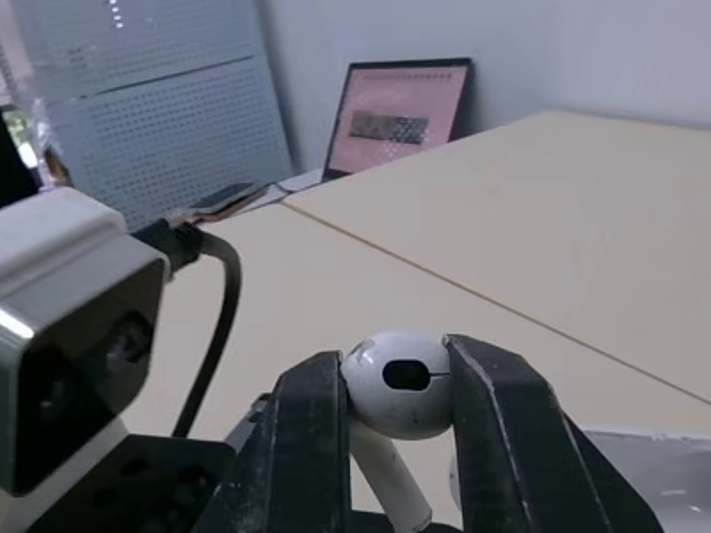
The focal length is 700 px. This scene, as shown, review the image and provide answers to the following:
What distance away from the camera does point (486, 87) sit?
40.48 inches

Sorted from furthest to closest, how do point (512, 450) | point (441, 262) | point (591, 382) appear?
point (441, 262) → point (591, 382) → point (512, 450)

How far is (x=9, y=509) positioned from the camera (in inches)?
5.43

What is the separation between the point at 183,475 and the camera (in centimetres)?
15.8

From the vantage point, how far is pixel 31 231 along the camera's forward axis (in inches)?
5.11

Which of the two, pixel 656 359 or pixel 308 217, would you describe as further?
pixel 308 217

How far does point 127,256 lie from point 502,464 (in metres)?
0.097

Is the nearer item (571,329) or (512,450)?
(512,450)

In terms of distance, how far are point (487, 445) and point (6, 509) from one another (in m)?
0.111

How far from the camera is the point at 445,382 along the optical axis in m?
0.095

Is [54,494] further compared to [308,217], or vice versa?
[308,217]

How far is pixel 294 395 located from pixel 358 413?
0.019 m

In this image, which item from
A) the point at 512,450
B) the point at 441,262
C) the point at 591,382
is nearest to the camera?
the point at 512,450

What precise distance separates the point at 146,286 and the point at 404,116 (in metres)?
1.050

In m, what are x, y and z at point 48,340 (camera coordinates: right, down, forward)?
(-0.055, 0.013, 0.120)

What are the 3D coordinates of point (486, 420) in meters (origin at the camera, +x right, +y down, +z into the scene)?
(0.014, 0.017, 0.076)

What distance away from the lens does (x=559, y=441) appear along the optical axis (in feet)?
0.233

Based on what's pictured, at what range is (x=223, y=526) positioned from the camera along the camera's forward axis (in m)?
0.064

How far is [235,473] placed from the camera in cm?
7.2

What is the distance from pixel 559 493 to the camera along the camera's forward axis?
0.213 feet

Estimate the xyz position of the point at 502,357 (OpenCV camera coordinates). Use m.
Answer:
(0.019, 0.012, 0.089)

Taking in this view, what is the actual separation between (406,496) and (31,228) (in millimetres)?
86

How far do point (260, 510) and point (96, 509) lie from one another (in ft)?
0.326
